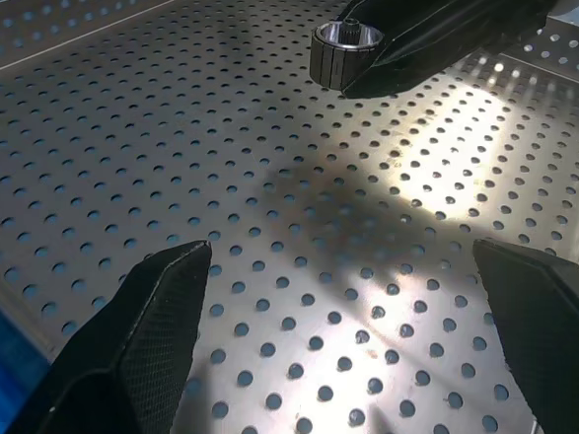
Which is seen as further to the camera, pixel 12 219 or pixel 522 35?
pixel 12 219

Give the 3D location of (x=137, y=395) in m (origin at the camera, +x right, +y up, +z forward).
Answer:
(-0.025, -0.029, 0.064)

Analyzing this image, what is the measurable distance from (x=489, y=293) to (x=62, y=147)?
25.6 centimetres

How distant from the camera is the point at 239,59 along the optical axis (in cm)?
31.6

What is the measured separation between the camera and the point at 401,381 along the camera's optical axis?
16.0 cm

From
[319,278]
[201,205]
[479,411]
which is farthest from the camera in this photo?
[201,205]

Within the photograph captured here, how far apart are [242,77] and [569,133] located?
0.247 meters

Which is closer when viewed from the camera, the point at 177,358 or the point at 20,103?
the point at 177,358

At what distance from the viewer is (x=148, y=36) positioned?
0.336 metres

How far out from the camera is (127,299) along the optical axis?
2.81 inches

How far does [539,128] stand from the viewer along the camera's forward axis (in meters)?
0.275

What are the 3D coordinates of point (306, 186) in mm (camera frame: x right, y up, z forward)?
(10, 18, 232)

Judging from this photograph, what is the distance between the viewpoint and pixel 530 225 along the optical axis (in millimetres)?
218

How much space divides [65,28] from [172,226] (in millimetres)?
222

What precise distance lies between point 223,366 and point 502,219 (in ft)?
0.561

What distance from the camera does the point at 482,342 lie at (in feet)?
0.564

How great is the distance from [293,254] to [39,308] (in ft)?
0.398

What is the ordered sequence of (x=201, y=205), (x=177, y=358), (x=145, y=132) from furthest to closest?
(x=145, y=132) > (x=201, y=205) > (x=177, y=358)

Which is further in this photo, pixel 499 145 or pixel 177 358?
pixel 499 145

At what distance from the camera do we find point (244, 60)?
1.034ft

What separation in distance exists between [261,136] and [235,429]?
0.570ft

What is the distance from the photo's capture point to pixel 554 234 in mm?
215

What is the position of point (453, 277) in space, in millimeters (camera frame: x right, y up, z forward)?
(83, -31, 193)
